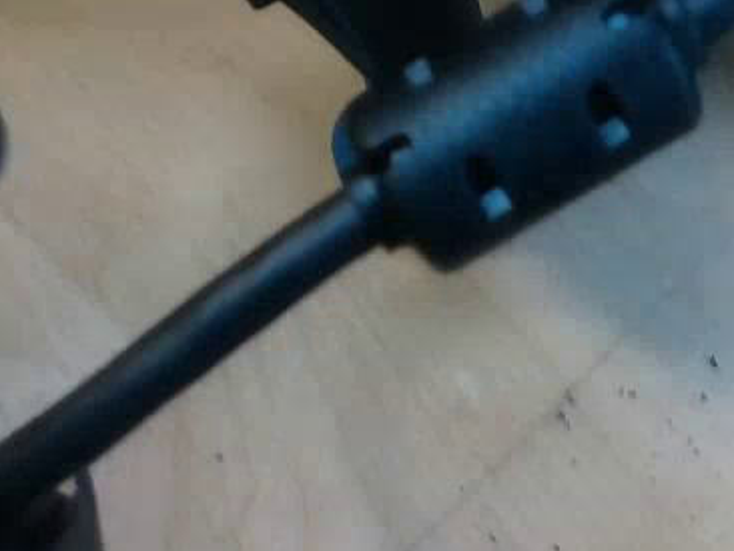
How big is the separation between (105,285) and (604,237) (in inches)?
4.71

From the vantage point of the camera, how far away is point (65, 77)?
13.86 inches

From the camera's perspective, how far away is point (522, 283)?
273 millimetres

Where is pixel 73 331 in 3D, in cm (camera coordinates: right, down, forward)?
(-6.9, 1.3, 29.3)

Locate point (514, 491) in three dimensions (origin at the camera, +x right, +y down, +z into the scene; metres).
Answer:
(0.029, 0.043, 0.241)

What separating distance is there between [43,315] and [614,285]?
0.135 m

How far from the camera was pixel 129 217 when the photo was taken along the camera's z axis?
0.313m

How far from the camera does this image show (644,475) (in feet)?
0.778

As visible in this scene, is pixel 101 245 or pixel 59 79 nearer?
pixel 101 245

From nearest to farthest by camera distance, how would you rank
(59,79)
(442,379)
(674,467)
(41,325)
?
1. (674,467)
2. (442,379)
3. (41,325)
4. (59,79)

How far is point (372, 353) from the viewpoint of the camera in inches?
10.63

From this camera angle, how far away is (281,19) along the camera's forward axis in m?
0.347

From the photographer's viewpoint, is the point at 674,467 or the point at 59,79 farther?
the point at 59,79

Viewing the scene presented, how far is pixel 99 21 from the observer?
0.365 meters

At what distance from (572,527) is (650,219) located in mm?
80

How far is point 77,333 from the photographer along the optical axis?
0.959 ft

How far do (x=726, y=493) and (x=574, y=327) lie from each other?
50 millimetres

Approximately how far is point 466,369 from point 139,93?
0.135 meters

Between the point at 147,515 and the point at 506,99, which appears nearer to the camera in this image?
the point at 506,99

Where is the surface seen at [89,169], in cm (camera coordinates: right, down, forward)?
(-7.2, -2.8, 32.6)

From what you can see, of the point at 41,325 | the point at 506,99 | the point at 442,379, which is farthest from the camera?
the point at 41,325

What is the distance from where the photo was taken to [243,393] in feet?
0.888

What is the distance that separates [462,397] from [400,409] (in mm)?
14
